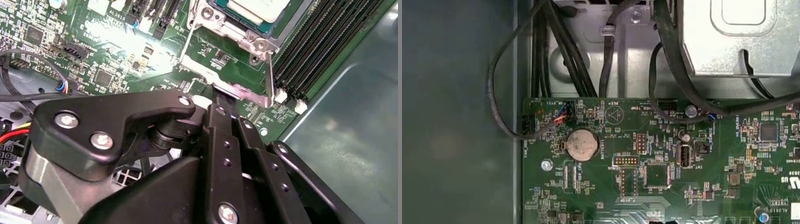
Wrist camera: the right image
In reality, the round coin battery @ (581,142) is 2.2 cm wide.
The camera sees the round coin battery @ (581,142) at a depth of 19.9 cm.
